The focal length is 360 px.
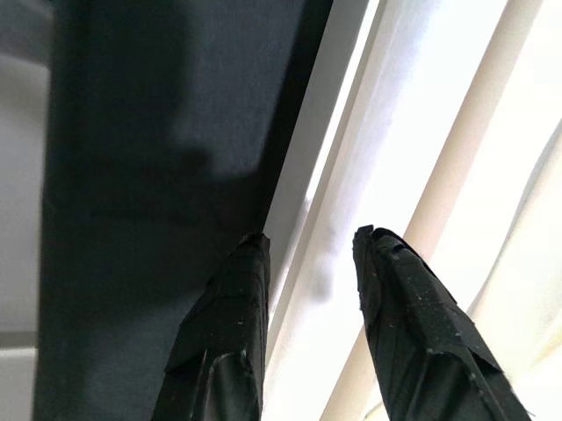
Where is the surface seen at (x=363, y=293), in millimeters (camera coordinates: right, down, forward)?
(22, 24, 100)

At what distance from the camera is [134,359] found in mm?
159

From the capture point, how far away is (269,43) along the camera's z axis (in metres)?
0.128

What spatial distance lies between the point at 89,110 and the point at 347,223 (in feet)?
0.325

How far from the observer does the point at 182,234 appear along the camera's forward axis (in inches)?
5.65

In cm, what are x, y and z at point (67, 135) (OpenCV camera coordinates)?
(-7.5, -2.5, 12.5)

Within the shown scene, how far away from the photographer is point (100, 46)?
11.8 cm

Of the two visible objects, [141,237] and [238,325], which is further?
[141,237]

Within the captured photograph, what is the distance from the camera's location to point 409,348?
0.223 feet

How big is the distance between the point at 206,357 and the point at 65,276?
10.6cm

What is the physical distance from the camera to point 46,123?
124 mm

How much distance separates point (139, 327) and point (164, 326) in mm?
10

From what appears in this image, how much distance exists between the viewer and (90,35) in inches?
4.59

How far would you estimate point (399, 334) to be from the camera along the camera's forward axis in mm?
72

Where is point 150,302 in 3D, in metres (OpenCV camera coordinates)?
(-0.056, 0.040, 0.151)

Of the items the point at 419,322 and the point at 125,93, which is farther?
the point at 125,93

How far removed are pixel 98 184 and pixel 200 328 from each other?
8.7 cm

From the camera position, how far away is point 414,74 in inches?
4.83

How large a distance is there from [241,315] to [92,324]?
0.111m

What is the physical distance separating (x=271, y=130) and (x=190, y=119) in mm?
30

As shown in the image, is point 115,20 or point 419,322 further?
point 115,20
